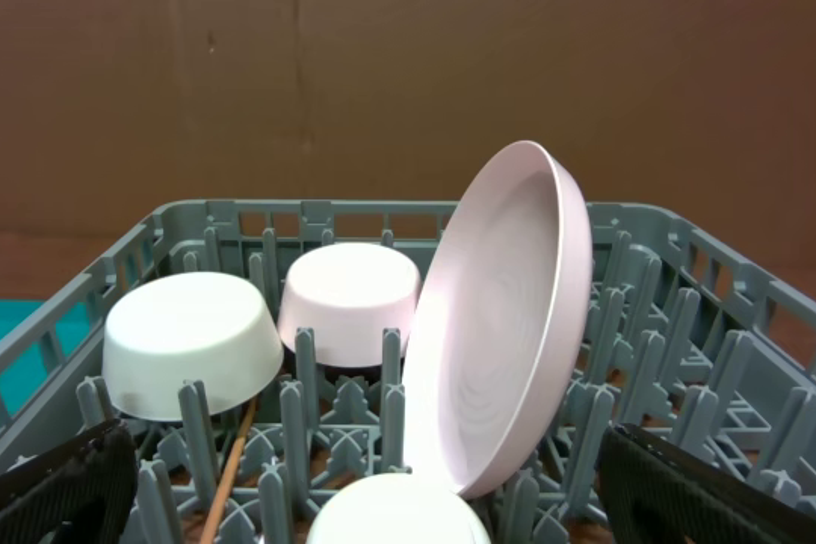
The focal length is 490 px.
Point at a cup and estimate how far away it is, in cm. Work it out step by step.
Location: (393, 520)
Edge pixels: (322, 508), (470, 508)
Span in the image = 470 - 322 = 148 px
Real span ≈ 4.7 cm
Distance = focal length * real span / span in the image = 490 * 4.7 / 148 = 15.6 cm
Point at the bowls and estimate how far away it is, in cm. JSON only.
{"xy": [189, 348], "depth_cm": 28.0}
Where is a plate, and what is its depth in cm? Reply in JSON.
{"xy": [506, 333], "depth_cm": 26.6}
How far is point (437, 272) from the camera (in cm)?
33.8
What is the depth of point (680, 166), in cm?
54.9
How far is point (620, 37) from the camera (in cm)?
50.4
